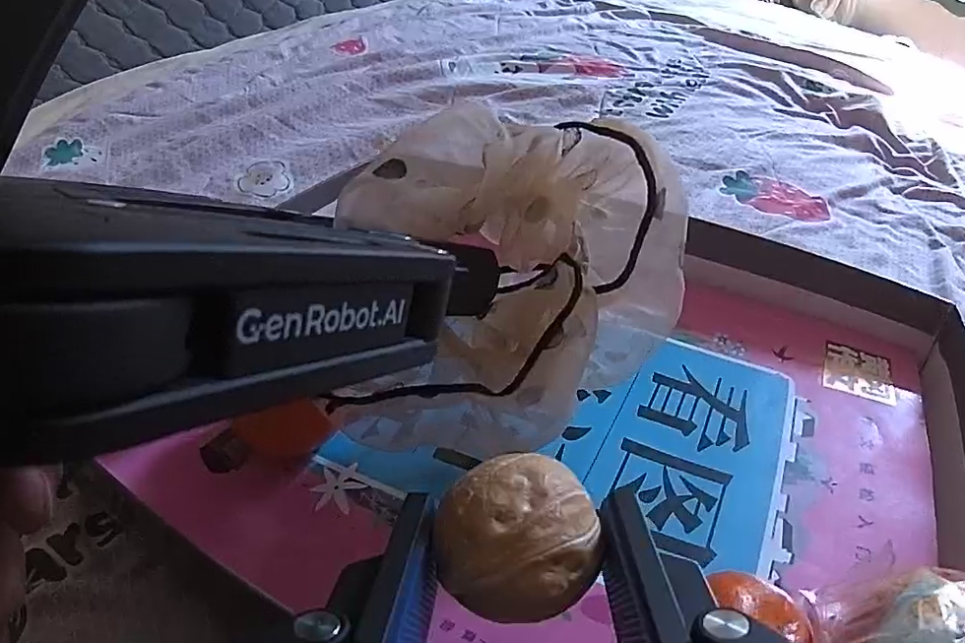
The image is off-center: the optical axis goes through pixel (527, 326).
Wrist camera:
Query: Relative to the camera, where is the snack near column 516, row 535? Axes are x right, y up, z forward; units are cm.
Result: [-0.1, -3.1, 10.3]
